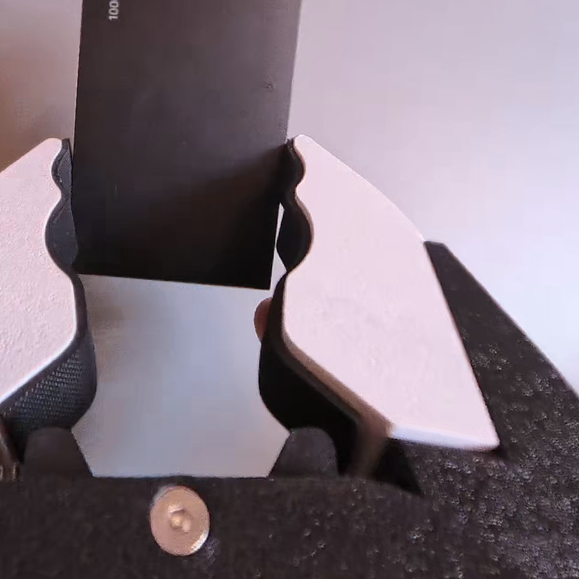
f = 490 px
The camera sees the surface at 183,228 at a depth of 12.1cm.
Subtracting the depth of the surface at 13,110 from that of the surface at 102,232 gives -6.0cm.
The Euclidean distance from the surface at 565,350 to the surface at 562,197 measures 5.4cm.
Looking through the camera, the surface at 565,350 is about 20.5cm away.
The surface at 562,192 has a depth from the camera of 20.7cm.
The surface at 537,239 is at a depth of 20.5cm.
